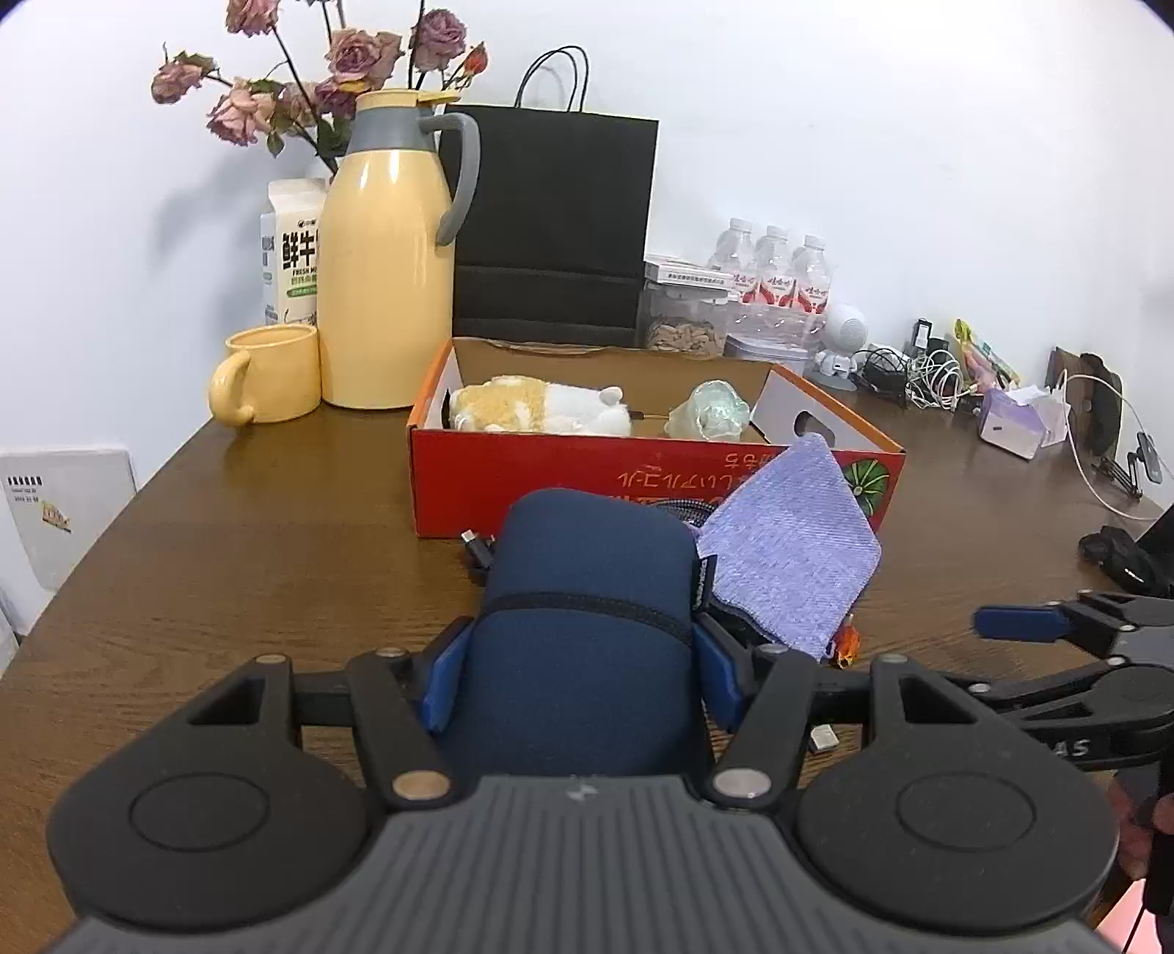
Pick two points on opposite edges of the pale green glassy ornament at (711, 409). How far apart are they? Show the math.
Physical size ~ 6.3 cm
Endpoints: (675, 408), (749, 412)
Apparent size = sqrt((749 - 675)**2 + (412 - 408)**2) = 74 px
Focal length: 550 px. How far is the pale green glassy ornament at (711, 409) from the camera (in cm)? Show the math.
Distance = focal length * physical size / apparent size = 550 * 6.3 / 74 = 46.8 cm
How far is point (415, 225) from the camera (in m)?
0.43
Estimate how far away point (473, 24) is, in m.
0.52
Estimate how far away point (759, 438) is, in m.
0.53
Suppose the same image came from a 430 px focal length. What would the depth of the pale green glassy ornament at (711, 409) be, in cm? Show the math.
Distance = focal length * physical size / apparent size = 430 * 6.3 / 74 = 36.6 cm
